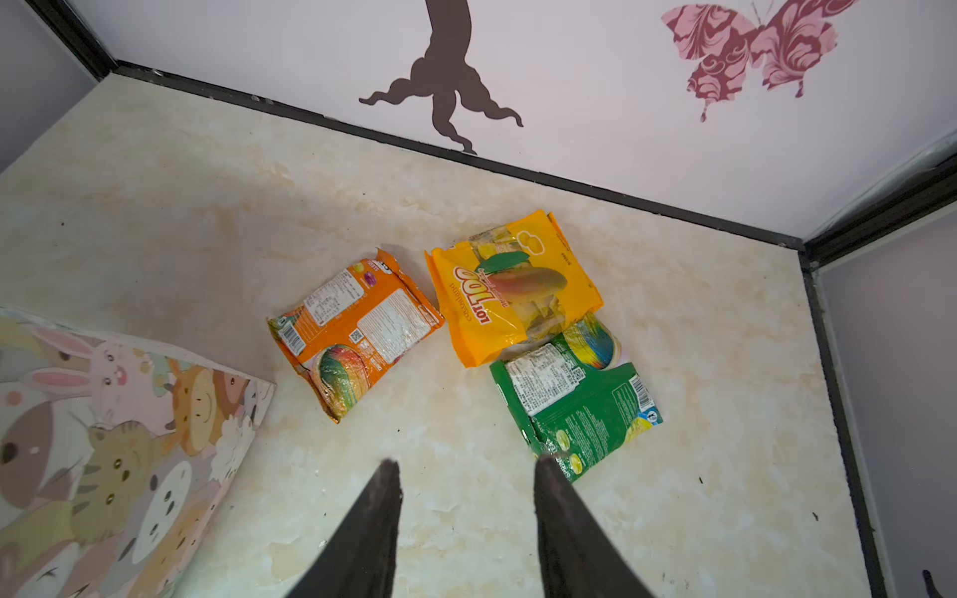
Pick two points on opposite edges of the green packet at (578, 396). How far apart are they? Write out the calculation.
Actual size ≈ 13.9 cm
Edge pixels: (520, 429), (633, 365)
Size in the image = √((633 - 520)² + (429 - 365)²) = 130 px
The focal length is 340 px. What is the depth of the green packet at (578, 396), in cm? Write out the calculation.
Distance = focal length · actual size / size in the image = 340 · 13.9 / 130 = 36.4 cm
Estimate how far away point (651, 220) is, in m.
0.495
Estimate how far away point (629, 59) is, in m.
0.396
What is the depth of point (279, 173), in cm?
48.4
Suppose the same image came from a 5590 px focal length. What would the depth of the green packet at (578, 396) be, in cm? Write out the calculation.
Distance = focal length · actual size / size in the image = 5590 · 13.9 / 130 = 597.7 cm
